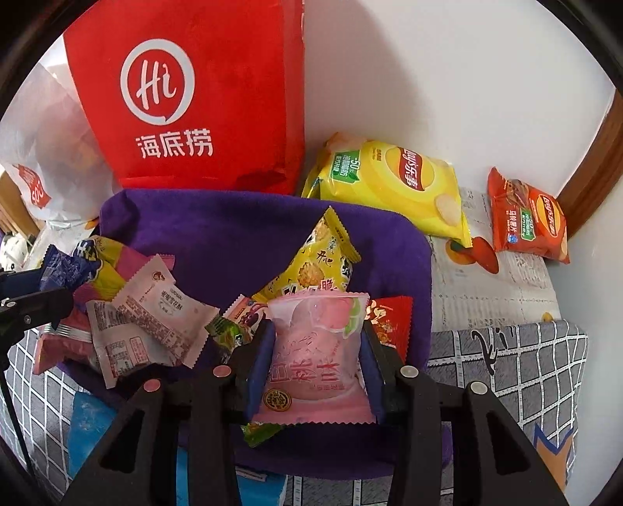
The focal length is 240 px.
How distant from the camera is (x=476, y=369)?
0.16m

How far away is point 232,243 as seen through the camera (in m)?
0.21

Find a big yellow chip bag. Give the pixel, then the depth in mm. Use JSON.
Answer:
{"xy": [389, 182], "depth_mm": 221}

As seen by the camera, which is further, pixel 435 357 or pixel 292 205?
pixel 292 205

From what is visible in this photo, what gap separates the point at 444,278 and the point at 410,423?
0.625ft

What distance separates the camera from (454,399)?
64 mm

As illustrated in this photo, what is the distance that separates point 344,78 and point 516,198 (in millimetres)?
265

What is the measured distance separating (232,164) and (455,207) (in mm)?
230

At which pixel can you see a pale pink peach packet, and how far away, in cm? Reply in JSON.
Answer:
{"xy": [316, 362], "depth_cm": 9.4}

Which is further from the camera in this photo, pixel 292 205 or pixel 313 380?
pixel 292 205

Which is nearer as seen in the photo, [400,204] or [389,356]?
[389,356]

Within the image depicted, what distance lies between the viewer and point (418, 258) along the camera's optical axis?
0.608 ft

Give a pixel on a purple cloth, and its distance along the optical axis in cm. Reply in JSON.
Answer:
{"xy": [233, 242], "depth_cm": 21.5}

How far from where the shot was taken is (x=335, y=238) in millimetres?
161

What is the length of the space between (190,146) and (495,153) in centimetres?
37.1

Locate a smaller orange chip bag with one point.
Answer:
[530,218]

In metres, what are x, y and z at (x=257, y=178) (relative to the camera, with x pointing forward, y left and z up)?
(0.199, 0.051, 0.077)

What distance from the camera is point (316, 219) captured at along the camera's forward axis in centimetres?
21.2

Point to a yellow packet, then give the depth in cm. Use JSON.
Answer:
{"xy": [312, 264], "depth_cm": 15.4}

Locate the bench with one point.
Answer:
(526, 369)

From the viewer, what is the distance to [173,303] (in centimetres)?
15.0

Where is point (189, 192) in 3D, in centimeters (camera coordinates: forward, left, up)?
(21.0, 12.7, 7.4)

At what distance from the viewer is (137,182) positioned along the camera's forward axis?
21.1cm
